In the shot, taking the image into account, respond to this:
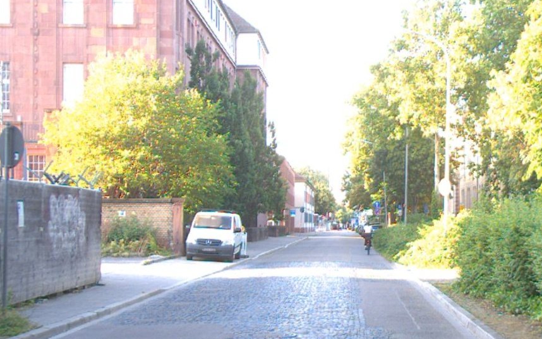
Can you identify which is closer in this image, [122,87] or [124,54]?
[122,87]

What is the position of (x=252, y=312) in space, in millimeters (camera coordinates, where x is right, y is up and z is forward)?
(-342, -2576, 19267)

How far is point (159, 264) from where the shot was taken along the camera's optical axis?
1516 inches

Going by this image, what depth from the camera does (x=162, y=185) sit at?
147 feet

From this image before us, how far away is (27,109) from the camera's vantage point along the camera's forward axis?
55913mm

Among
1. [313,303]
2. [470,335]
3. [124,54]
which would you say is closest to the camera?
[470,335]

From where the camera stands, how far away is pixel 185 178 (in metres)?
45.5

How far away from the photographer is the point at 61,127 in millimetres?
47476

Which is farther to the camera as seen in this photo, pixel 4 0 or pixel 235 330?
pixel 4 0

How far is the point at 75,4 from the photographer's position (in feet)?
185

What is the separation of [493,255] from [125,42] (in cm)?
3845

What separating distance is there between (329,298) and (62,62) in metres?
36.3

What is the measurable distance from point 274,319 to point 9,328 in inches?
190

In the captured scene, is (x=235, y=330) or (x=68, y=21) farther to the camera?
(x=68, y=21)

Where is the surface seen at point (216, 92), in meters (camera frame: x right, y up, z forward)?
(-3.09, 4.19, 59.10)

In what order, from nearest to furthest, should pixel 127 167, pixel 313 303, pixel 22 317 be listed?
1. pixel 22 317
2. pixel 313 303
3. pixel 127 167

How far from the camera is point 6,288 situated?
1755cm

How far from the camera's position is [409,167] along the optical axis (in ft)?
217

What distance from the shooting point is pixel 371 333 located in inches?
608

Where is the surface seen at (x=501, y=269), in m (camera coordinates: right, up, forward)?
(4.44, -1.84, 19.35)

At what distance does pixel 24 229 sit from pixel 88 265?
4.61 m

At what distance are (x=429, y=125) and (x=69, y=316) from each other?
35.8 meters

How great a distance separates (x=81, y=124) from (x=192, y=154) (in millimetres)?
5141
